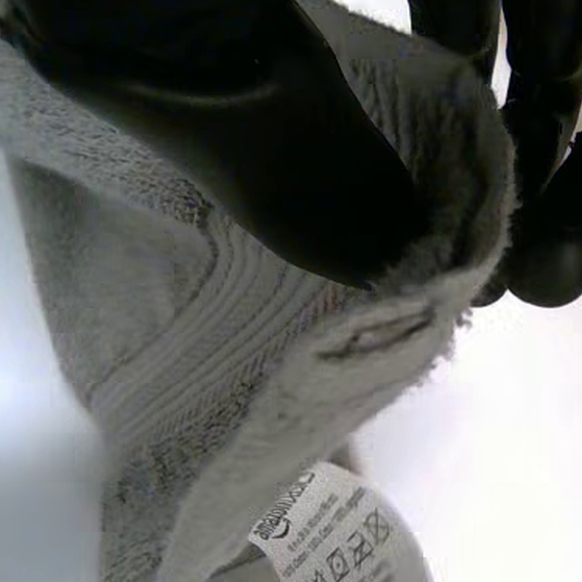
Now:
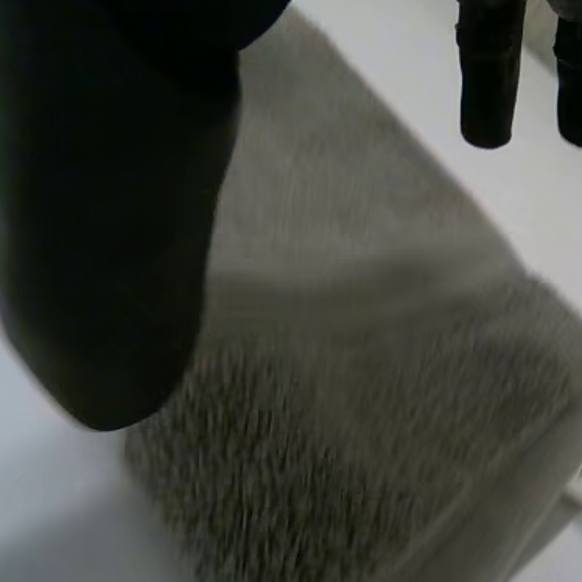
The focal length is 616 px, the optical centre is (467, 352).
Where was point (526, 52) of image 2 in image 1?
hidden
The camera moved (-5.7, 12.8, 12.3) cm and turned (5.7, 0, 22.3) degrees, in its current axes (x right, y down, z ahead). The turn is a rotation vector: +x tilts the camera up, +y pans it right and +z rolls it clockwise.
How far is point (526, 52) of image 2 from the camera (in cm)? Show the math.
In image 1: hidden, so can't triangulate
Depth: about 64.2 cm
